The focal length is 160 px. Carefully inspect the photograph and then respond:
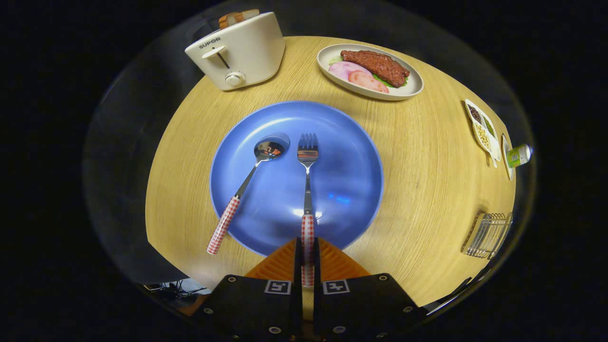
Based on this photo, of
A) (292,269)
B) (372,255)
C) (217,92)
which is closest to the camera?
(292,269)

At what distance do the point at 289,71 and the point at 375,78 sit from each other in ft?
0.518

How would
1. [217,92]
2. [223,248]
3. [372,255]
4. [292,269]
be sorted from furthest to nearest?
[217,92]
[223,248]
[372,255]
[292,269]

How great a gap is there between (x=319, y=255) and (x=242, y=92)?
30.5cm

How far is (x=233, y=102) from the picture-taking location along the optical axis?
0.740 feet

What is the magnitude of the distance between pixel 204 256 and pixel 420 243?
35.9 cm

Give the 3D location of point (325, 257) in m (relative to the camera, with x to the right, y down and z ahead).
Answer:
(0.013, 0.068, 0.101)

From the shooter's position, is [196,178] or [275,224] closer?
[275,224]

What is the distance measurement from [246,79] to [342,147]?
204 mm

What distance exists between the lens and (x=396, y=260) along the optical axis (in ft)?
0.551

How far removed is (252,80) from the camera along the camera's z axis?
20.2cm

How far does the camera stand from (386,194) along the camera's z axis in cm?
18.4

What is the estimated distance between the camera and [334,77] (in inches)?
7.36

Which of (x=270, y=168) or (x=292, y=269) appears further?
(x=270, y=168)

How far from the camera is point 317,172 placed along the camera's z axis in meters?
0.190

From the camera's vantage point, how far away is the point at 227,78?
0.172 metres

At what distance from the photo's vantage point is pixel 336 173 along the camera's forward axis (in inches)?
7.30

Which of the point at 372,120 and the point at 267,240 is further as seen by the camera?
the point at 372,120

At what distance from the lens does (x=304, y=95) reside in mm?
215

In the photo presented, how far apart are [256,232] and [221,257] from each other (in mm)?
103

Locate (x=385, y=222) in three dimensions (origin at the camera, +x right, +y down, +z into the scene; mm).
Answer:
(102, 68, 179)

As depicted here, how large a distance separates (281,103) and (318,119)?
5.4cm

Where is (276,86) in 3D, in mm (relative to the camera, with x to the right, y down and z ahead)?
(-54, -179, 222)
